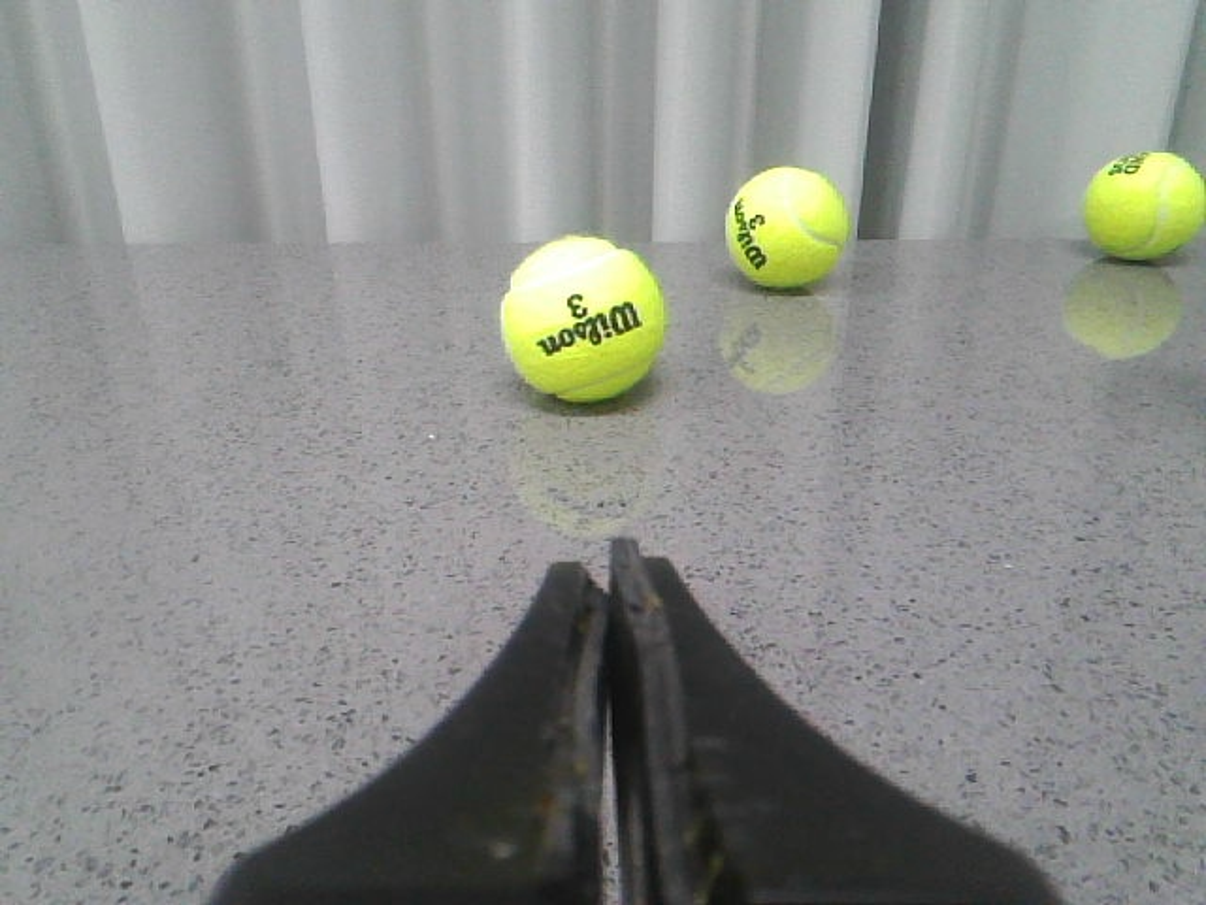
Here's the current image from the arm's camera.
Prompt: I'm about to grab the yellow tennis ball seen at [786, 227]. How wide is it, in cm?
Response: 6.7 centimetres

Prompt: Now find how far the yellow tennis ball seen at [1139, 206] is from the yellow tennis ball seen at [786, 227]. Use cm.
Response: 22.5 centimetres

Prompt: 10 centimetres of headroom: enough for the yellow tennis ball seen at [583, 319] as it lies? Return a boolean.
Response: true

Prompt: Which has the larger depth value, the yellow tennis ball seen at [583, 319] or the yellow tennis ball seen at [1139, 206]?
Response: the yellow tennis ball seen at [1139, 206]

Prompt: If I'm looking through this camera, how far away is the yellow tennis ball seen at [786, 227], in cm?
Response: 50.1 centimetres

